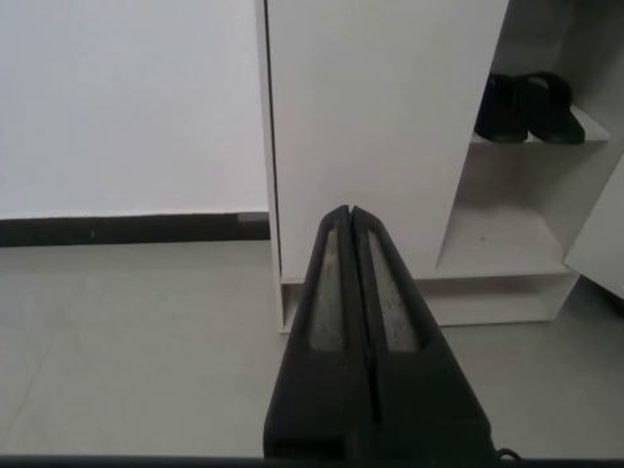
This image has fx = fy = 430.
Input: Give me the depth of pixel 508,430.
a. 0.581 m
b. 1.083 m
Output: a
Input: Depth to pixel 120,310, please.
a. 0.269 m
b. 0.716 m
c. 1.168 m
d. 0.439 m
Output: b
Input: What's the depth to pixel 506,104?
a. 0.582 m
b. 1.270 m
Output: a
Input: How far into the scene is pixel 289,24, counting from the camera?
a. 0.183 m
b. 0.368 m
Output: b
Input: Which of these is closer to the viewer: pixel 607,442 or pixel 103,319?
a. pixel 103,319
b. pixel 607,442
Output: b
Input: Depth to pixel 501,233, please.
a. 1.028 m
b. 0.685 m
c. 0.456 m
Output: b
